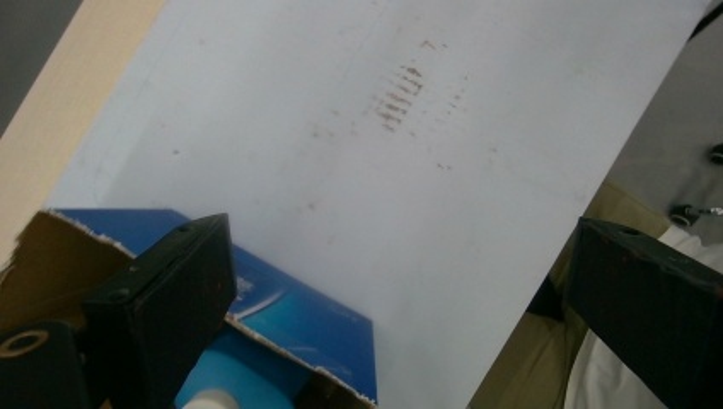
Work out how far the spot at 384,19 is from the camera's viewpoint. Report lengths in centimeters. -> About 40.0 cm
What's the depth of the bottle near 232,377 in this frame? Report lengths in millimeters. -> About 294 mm
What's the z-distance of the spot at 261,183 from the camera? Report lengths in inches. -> About 15.2 in
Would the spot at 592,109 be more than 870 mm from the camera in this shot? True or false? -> False
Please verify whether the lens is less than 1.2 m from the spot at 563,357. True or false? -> True
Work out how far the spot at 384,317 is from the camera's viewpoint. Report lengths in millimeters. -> About 389 mm
